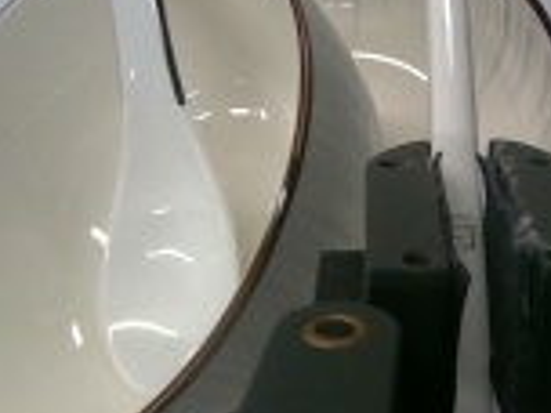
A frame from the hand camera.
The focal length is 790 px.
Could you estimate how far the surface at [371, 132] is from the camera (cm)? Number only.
14.1
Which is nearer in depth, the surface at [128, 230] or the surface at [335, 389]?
surface at [335, 389]
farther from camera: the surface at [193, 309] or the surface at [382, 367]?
surface at [193, 309]
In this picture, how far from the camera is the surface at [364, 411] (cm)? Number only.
6.3
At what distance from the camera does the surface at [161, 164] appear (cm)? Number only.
18.5
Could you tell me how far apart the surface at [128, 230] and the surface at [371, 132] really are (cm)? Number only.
7.7
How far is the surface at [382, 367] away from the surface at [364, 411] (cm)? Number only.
0.6
